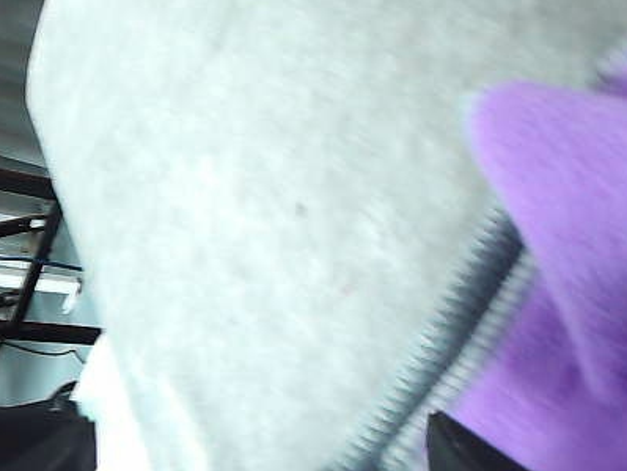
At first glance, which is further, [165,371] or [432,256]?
[165,371]

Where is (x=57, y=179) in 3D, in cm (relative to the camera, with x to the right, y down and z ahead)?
(-18.9, -4.1, 51.6)

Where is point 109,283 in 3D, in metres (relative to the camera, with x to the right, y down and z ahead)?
(-0.116, 0.027, 0.396)

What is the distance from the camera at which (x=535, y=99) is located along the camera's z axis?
0.147 metres

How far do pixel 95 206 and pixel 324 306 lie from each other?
0.820ft

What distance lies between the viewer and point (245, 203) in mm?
288

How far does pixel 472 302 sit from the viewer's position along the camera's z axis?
0.184 m

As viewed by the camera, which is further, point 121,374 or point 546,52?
point 121,374

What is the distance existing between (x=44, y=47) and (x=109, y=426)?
37.8cm

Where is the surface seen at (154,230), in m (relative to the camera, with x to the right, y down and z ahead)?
(-0.081, -0.003, 0.356)

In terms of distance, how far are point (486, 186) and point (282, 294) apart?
0.305ft

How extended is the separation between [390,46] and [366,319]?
0.286ft

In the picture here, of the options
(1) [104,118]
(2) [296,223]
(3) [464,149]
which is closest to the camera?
(3) [464,149]

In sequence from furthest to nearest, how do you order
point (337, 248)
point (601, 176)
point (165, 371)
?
point (165, 371) → point (337, 248) → point (601, 176)

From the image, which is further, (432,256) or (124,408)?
(124,408)

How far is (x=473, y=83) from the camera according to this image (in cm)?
20.1

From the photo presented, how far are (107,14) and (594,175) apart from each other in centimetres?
40.8

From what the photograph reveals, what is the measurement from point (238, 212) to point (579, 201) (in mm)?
173

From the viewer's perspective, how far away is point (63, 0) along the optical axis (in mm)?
572

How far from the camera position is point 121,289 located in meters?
0.379

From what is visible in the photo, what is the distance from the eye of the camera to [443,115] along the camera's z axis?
20.7 cm

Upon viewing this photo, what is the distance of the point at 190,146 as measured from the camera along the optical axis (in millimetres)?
337

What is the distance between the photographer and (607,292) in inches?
5.45
